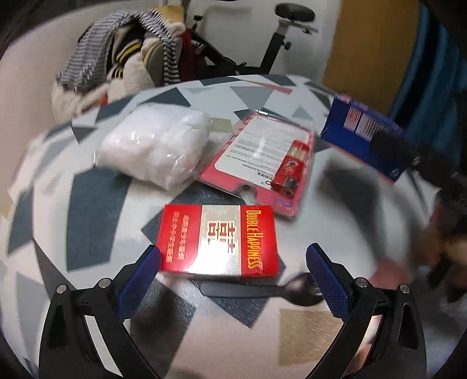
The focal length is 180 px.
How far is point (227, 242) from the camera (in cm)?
12.2
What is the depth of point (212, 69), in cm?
85.5
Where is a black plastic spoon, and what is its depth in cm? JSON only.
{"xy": [300, 290], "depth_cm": 12.4}
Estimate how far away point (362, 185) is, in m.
0.20
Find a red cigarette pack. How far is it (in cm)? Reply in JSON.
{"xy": [200, 240], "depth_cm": 12.3}
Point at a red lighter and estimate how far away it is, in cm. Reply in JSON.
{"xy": [284, 183], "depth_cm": 16.2}
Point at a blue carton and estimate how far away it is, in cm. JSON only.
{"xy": [350, 126], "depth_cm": 10.6}
